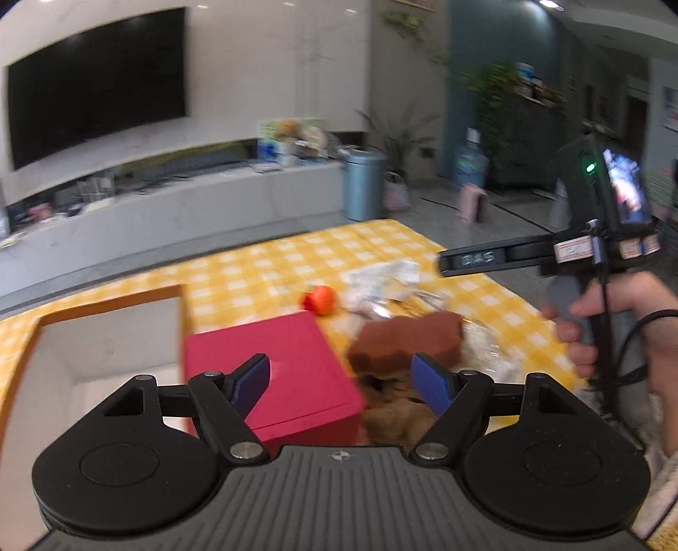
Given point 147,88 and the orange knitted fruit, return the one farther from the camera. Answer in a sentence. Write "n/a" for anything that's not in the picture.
From the camera's viewpoint, the farther of point 147,88 and the orange knitted fruit is point 147,88.

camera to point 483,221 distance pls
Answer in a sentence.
Point 483,221 has a depth from the camera of 195.0 centimeters.

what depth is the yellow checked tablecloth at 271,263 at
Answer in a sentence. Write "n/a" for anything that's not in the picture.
Along the camera's viewing axis, the yellow checked tablecloth at 271,263 is 58.4 centimeters out.

